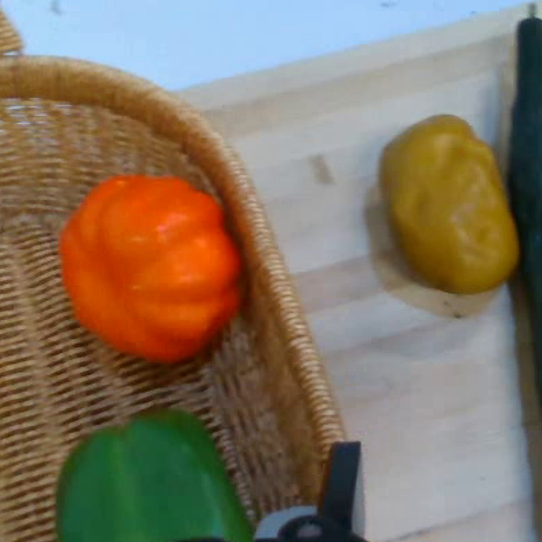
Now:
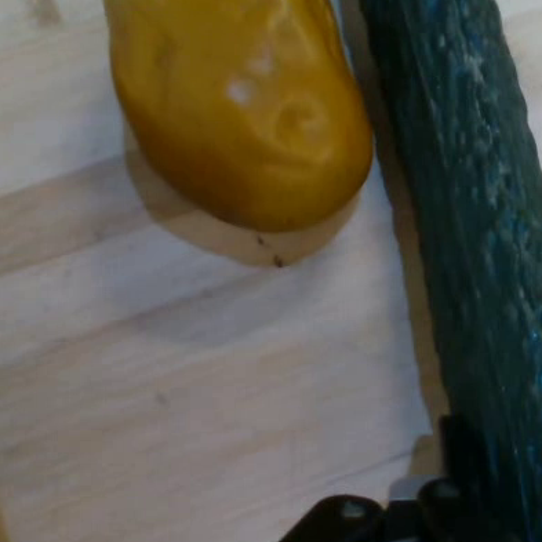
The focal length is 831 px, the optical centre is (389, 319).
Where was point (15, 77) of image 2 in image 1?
[307, 210]
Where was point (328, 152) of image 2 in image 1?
[499, 251]
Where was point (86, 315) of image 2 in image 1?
[348, 338]
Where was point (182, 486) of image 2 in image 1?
[404, 432]
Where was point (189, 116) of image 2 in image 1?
[432, 229]
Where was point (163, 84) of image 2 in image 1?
[419, 213]
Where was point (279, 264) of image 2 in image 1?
[457, 316]
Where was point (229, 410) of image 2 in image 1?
[430, 393]
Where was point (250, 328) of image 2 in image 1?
[441, 350]
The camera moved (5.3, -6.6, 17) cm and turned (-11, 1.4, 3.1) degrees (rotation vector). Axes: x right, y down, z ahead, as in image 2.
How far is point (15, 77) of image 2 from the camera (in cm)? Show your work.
In image 1: (307, 210)
Lens distortion: small
Corrected for the turn = (307, 210) rotated by (11, -1.4, -3.1) degrees = (272, 46)
Parallax in x = 272 - 15 = 257 px
Pixels from centre = 272 - 389 = -117 px
Depth = (focal length * move right - pixels from centre * move ahead) / parallax = (831 * 5.3 - (-117) * 17) / 257 = (4404.3 - (-1989)) / 257 = 6393.3 / 257 = 24.9 cm
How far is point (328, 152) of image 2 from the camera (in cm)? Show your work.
In image 1: (499, 251)
Lens distortion: small
Corrected for the turn = (499, 251) rotated by (11, -1.4, -3.1) degrees = (474, 81)
Parallax in x = 474 - 328 = 146 px
Pixels from centre = 474 - 389 = 85 px
Depth = (focal length * move right - pixels from centre * move ahead) / parallax = (831 * 5.3 - 85 * 17) / 146 = (4404.3 - 1445) / 146 = 2959.3 / 146 = 20.3 cm
